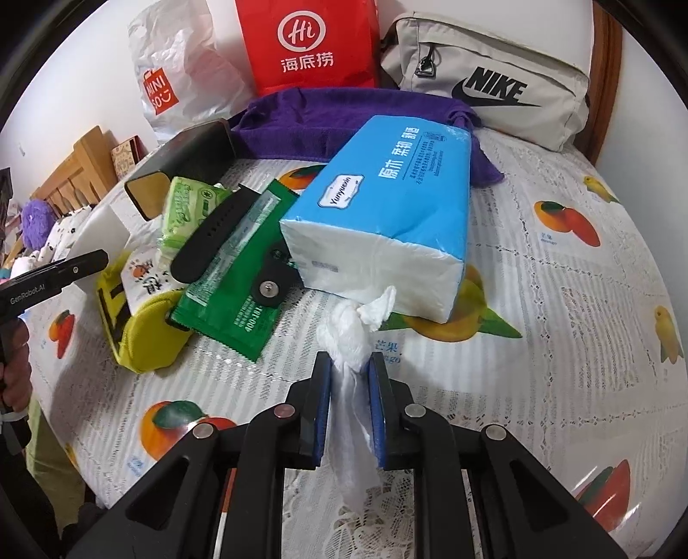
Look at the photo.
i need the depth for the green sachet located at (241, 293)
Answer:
~14.1cm
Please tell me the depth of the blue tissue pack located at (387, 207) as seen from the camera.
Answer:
~11.4cm
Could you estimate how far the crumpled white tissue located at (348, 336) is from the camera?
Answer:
~10.3cm
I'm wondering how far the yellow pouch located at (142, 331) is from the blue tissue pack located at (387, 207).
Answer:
~14.8cm
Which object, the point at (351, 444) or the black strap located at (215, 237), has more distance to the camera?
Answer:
the black strap located at (215, 237)
